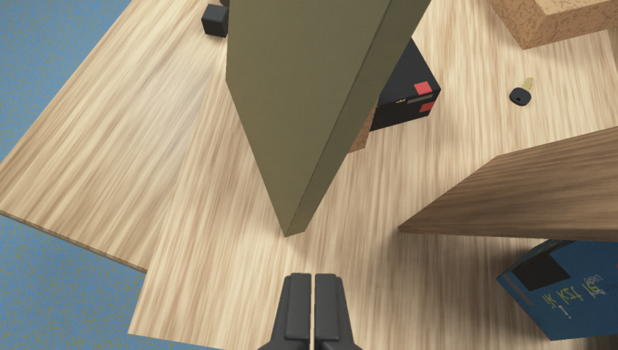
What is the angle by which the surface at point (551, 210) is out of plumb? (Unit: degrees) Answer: 22
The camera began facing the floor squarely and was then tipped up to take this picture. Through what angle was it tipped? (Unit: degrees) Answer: 26
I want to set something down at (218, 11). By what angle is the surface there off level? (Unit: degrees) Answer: 0
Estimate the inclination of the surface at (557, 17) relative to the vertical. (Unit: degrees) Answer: 0
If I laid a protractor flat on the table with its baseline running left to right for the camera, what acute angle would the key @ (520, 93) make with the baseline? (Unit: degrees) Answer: 52
